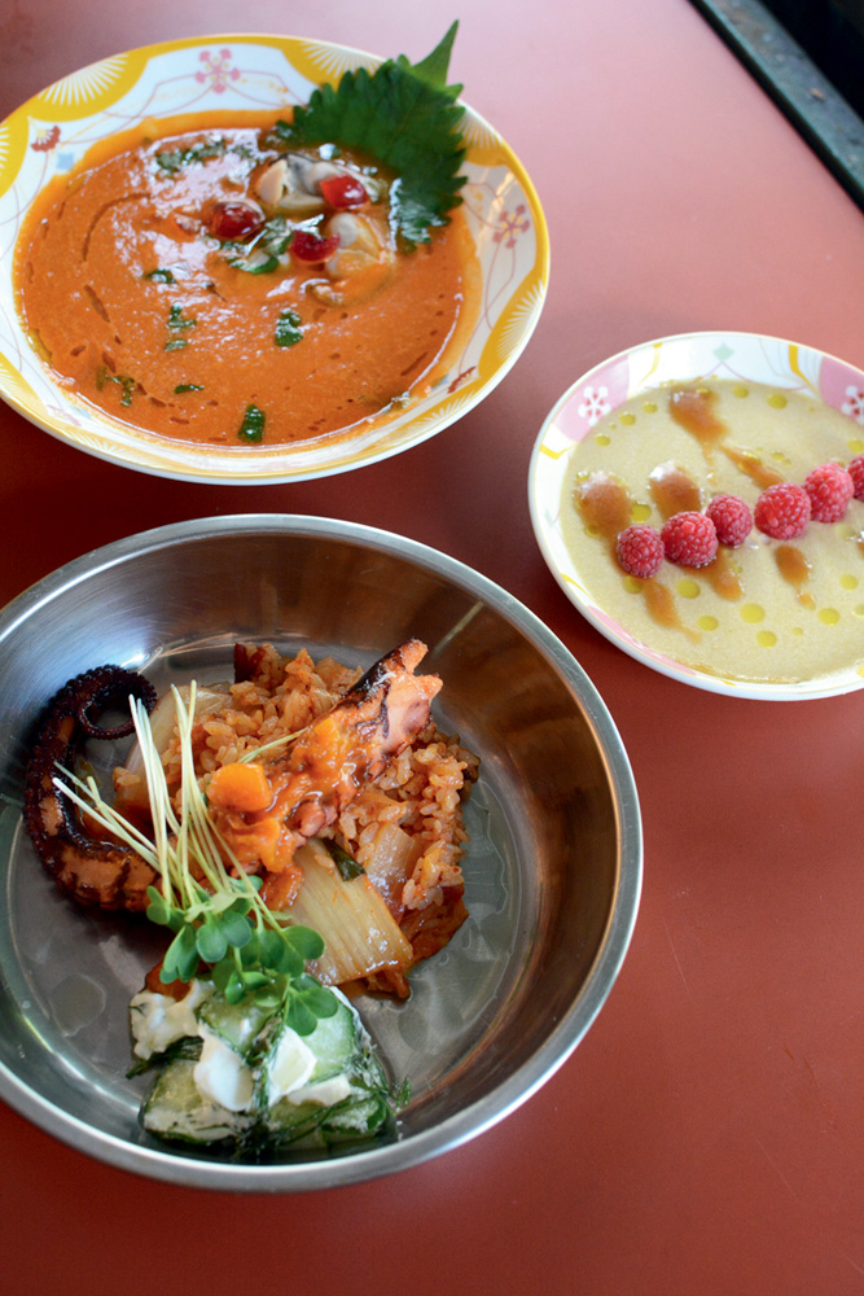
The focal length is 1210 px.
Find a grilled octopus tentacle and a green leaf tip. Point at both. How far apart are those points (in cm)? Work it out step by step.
Grilled octopus tentacle: pixel (60, 814), depth ≈ 35.0 cm
Green leaf tip: pixel (397, 134), depth ≈ 49.8 cm
Gap in the image plane ≈ 27.5 cm
Depth gap = 49.8 − 35.0 = 14.8 cm
Total distance = √(gap in the image plane² + depth gap²) = √(27.5² + 14.8²) = 31.2 cm
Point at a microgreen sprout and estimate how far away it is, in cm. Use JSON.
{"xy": [210, 889], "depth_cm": 33.9}
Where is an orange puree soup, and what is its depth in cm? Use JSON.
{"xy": [238, 289], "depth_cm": 47.1}
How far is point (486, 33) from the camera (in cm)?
61.1
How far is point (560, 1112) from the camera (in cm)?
34.4
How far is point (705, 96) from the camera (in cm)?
61.1
